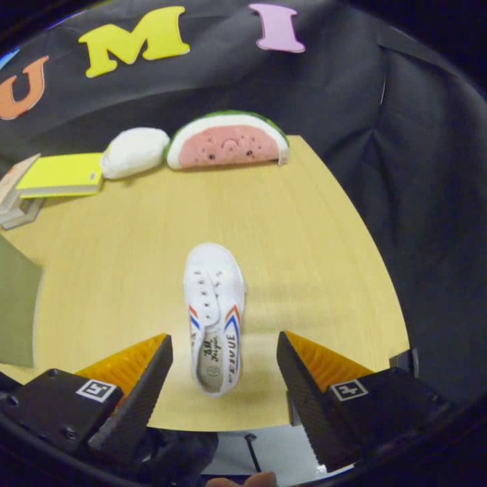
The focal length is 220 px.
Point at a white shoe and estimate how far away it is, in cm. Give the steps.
Position in the image: (214, 318)
Edges: (189, 322), (241, 316)
Apparent size = sqrt((241 - 189)**2 + (322 - 316)**2) = 52 px
Real size ~ 5.9 cm
Depth = focal length * real size / apparent size = 220 * 5.9 / 52 = 25.0 cm
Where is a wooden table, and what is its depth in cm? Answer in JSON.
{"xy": [316, 270], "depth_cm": 30.6}
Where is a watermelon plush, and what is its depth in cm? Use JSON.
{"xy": [227, 141], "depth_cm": 41.7}
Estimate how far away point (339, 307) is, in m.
0.268
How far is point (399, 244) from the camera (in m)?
0.492
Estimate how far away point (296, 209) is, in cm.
38.4
